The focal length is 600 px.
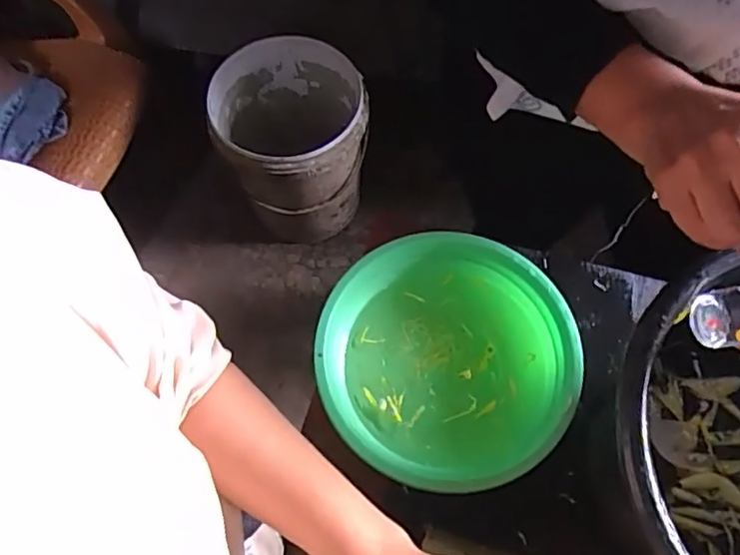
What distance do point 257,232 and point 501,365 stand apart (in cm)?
91.6

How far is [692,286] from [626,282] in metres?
0.243

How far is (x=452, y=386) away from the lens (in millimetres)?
578

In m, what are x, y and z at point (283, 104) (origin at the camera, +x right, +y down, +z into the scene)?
(-0.198, -0.396, 1.368)

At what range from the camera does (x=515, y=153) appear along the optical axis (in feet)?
4.173

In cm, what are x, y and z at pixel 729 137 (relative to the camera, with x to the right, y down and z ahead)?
(18.6, -7.3, 31.0)

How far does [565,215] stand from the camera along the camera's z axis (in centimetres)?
129.8

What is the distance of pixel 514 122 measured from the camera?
1217 mm

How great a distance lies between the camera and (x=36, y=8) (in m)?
1.214

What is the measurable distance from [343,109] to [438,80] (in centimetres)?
23.0

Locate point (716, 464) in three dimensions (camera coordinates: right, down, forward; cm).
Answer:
(27.2, 14.7, 47.0)

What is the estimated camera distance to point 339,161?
1.121 meters

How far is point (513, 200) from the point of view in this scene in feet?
4.369

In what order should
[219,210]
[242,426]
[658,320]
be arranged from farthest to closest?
[219,210], [658,320], [242,426]

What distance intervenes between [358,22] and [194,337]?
3.189 feet

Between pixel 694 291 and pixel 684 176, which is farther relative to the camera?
pixel 694 291

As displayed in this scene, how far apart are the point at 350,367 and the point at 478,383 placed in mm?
125

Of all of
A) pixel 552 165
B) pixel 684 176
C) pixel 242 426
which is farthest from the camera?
pixel 552 165

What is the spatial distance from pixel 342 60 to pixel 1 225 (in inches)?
39.88

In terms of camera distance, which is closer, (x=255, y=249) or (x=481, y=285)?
(x=481, y=285)

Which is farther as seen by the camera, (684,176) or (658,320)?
(658,320)

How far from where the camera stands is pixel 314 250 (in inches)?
55.17

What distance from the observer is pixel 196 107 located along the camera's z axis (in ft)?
4.156
